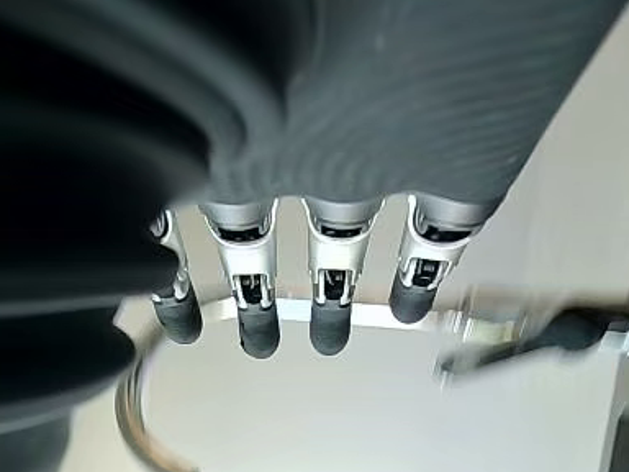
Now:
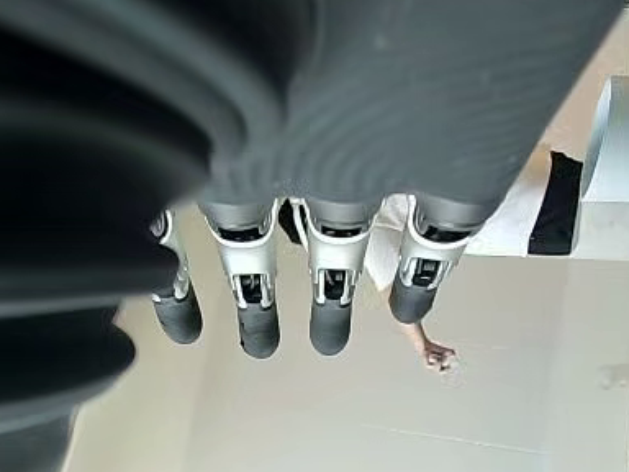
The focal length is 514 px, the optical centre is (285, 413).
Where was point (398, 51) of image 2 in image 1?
on the gripper
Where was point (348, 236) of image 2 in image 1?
on the gripper
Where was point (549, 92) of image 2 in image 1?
on the gripper
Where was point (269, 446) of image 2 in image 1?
hidden
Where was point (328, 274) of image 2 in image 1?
on the gripper
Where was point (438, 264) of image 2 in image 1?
on the gripper
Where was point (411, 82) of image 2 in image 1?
on the gripper
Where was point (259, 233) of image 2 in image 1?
on the gripper
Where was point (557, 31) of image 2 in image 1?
on the gripper
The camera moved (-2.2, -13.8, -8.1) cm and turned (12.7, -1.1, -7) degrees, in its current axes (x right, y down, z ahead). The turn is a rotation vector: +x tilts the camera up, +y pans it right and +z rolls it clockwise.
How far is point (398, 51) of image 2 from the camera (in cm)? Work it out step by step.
In image 1: it moves with the camera, so can't triangulate
Depth ≈ 6.3 cm
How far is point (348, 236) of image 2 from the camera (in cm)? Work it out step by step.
In image 1: it moves with the camera, so can't triangulate
Depth ≈ 13.3 cm
